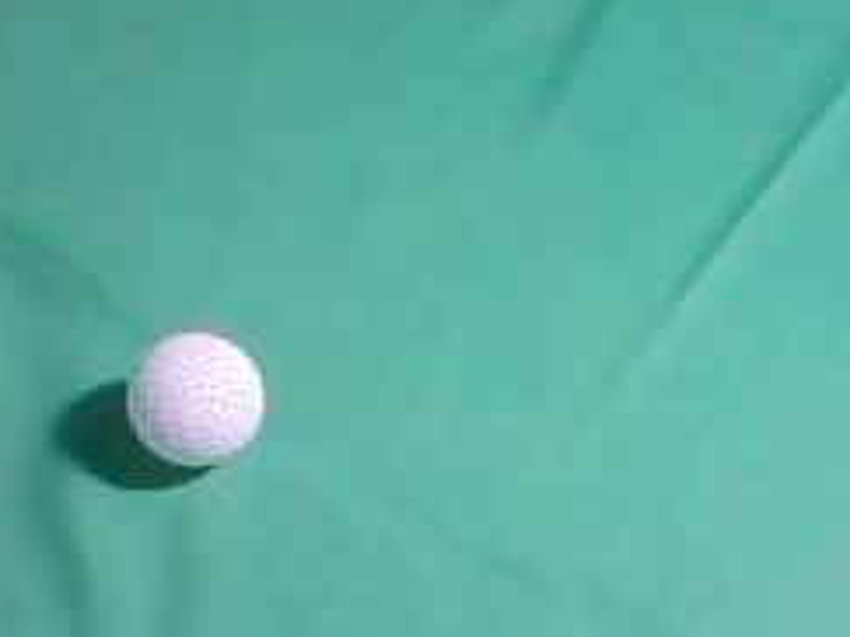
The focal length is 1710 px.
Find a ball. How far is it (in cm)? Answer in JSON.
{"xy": [194, 390], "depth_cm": 49.9}
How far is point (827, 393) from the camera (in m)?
0.553
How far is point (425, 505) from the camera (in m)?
0.523
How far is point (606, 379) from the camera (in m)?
0.552
